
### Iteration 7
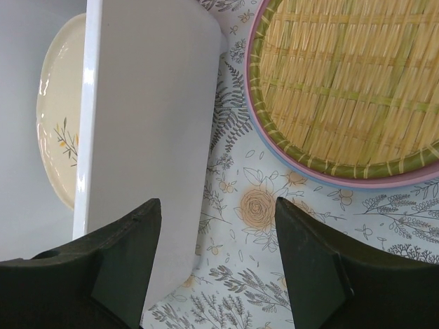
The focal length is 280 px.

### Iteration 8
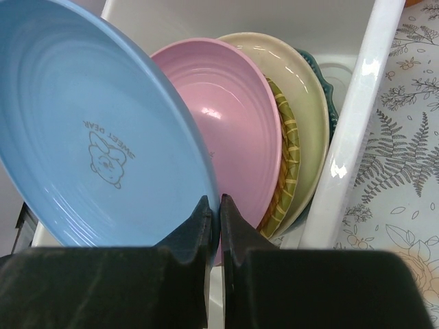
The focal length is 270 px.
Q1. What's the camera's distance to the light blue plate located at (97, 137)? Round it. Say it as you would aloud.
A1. eighteen centimetres

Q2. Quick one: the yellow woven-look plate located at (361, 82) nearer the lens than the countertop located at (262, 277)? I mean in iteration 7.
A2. yes

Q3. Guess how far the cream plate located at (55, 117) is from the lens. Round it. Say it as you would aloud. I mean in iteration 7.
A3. thirty-three centimetres

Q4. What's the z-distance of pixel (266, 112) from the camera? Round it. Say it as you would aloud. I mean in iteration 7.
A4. twenty-five centimetres

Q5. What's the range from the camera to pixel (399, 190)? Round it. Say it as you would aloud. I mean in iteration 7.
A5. twenty-one centimetres

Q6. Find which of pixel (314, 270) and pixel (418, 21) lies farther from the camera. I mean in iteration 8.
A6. pixel (418, 21)

